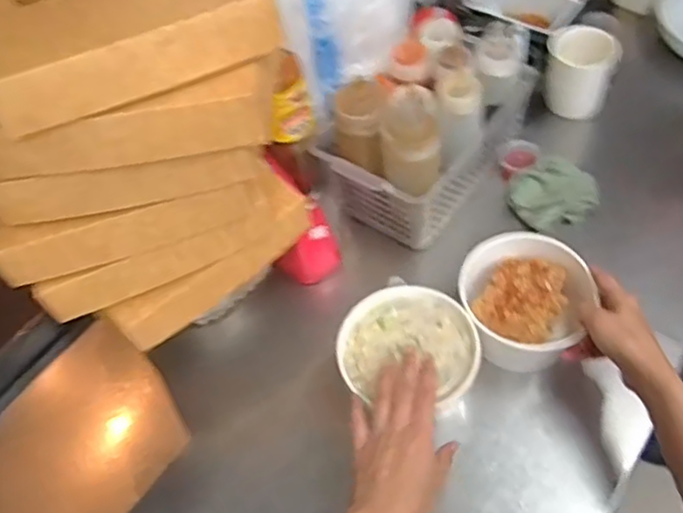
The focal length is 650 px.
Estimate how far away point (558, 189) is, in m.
0.77
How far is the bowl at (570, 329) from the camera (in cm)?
68.1
